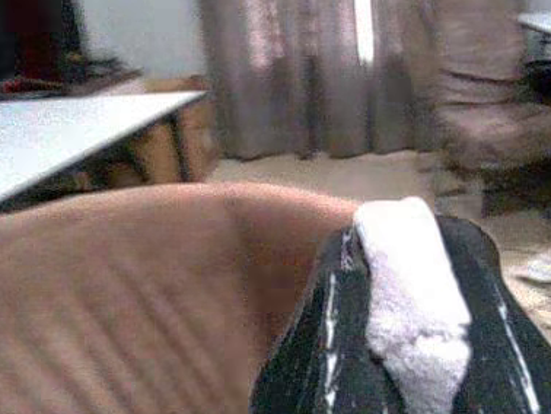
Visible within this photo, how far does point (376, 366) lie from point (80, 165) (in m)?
0.92

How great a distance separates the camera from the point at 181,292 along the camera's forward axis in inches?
26.72

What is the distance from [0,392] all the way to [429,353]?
55.6cm

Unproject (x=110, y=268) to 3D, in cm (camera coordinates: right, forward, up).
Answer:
(-17.1, 65.0, -6.5)

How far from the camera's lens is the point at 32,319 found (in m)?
0.58

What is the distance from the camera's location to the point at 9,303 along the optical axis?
58.1 centimetres

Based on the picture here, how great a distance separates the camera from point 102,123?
1.11 meters

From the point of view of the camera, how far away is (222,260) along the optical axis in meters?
0.71

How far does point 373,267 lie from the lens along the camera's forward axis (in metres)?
0.07

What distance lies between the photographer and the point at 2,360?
552mm

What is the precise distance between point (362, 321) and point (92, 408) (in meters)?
0.57

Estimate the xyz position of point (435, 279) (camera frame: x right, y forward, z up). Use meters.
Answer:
(0.019, 0.071, -0.009)

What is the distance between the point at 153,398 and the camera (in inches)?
24.65

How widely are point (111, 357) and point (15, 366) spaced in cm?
8.8

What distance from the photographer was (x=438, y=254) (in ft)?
0.25

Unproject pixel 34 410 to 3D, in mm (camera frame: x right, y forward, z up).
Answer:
(-208, 551, -177)
